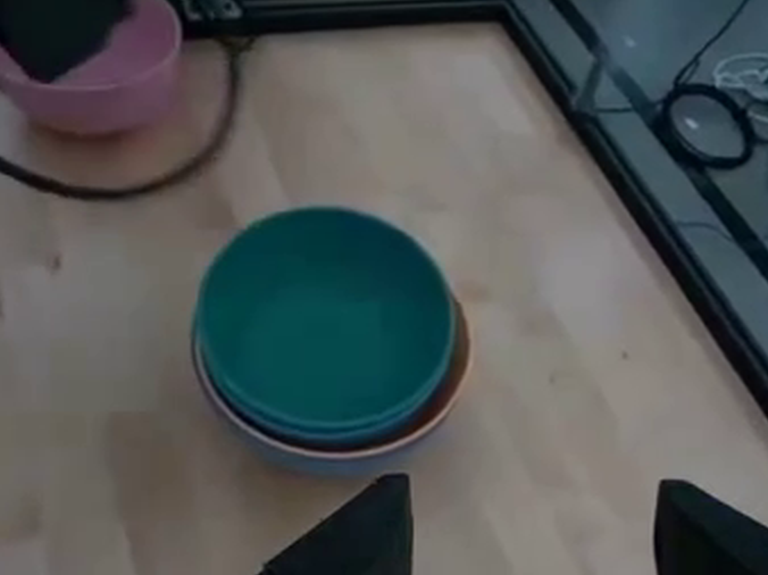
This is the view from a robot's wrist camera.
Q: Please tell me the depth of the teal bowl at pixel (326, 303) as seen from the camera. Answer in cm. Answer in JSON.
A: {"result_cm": 48.2}
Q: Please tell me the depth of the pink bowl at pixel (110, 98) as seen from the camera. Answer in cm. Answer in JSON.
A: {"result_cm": 53.8}
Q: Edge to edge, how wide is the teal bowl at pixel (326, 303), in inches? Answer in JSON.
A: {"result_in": 5.9}
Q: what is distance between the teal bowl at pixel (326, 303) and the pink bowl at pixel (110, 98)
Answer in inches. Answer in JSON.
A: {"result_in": 9.3}
